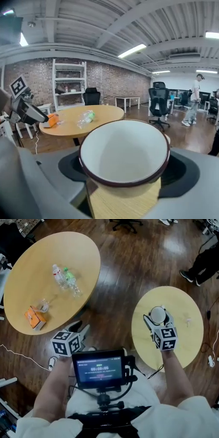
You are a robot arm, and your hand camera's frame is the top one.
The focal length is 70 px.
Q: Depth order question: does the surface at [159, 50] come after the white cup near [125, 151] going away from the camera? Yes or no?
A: Yes
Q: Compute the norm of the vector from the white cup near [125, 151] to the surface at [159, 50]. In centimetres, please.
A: Around 336.2 cm
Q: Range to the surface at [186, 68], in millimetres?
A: Around 2429 mm
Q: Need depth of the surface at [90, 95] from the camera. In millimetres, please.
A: Around 2105 mm
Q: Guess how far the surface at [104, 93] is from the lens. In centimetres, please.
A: Around 342.0 cm
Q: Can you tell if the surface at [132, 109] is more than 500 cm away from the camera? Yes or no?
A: No
